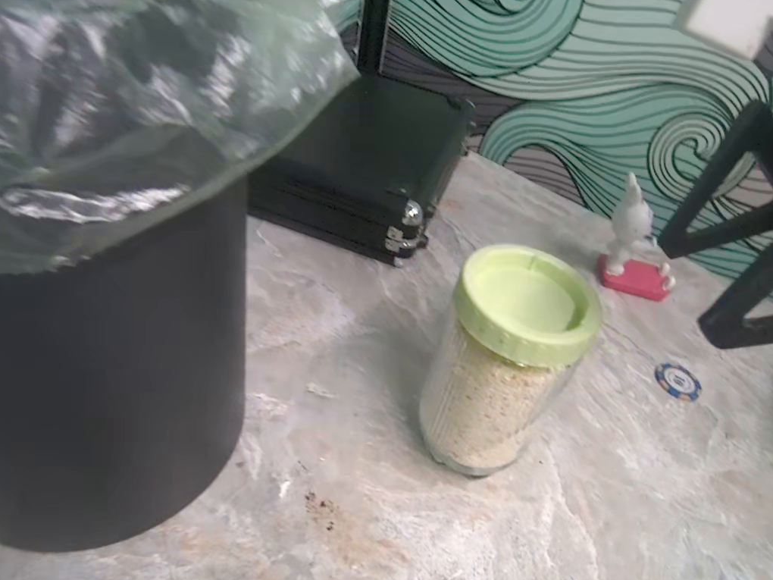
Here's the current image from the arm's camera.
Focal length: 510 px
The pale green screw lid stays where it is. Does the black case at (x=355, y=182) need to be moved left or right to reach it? right
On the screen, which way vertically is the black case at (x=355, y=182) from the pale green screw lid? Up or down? up
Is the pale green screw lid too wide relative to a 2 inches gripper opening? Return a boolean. True
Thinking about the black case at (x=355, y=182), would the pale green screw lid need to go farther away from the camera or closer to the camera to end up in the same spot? farther
